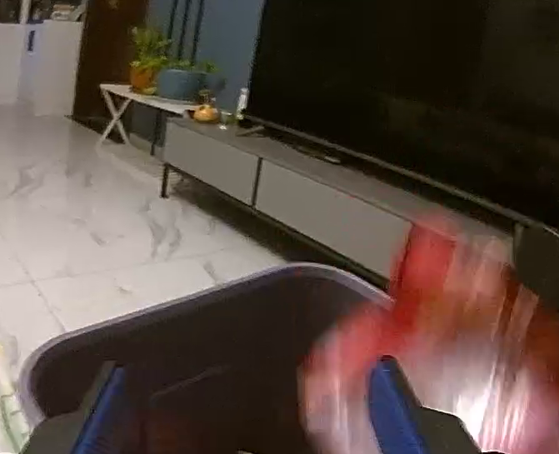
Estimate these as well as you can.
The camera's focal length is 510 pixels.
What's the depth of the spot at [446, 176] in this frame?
5.2 feet

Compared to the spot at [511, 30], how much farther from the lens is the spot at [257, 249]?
2.0 feet

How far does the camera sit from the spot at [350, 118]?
6.0 feet

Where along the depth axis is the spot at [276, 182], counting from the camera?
5.8 feet

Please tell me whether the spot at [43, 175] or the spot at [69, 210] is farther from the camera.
the spot at [43, 175]

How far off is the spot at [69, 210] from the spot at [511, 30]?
5.9 feet

